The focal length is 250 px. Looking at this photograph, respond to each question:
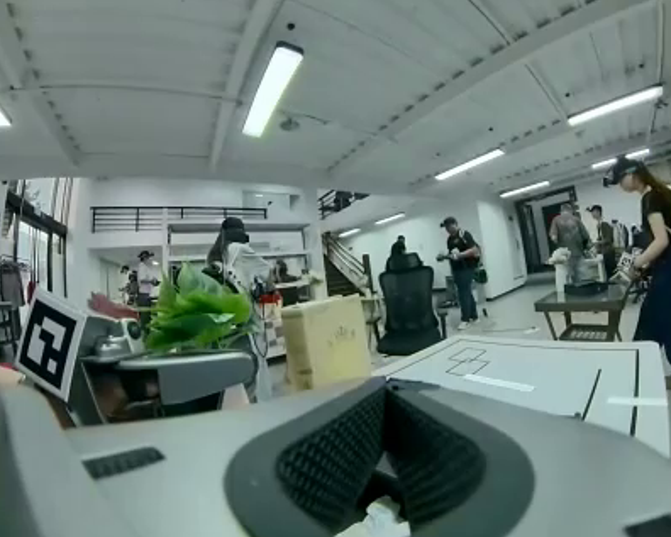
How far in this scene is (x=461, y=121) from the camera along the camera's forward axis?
2.900 m

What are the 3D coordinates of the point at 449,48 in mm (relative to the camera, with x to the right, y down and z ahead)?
(972, -2026, 1685)

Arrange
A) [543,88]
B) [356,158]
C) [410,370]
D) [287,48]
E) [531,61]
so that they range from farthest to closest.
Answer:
1. [356,158]
2. [543,88]
3. [531,61]
4. [287,48]
5. [410,370]

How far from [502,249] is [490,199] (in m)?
1.221

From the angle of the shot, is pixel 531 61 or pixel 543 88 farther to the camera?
pixel 543 88

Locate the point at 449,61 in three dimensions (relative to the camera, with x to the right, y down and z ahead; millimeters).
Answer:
(1047, -2030, 1860)

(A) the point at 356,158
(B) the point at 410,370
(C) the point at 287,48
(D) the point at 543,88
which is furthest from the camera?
(A) the point at 356,158

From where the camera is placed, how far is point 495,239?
4.955 metres

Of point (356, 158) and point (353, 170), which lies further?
point (353, 170)

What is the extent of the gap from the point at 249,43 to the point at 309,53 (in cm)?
58.3

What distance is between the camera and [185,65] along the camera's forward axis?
1785 millimetres

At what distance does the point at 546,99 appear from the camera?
7.113 ft

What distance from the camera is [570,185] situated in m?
3.800

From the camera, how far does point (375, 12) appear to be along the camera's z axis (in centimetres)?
139.3

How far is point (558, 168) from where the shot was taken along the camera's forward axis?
3.739m

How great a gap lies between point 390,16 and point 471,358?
235.7cm

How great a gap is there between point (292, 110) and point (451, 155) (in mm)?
2945

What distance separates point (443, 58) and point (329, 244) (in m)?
4.236

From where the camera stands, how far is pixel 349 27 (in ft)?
5.096

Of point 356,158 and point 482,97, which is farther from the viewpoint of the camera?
point 356,158

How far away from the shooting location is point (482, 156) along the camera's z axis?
3150mm

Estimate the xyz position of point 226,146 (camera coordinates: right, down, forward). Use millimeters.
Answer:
(-1616, -1702, 3373)

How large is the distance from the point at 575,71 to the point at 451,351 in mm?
3473
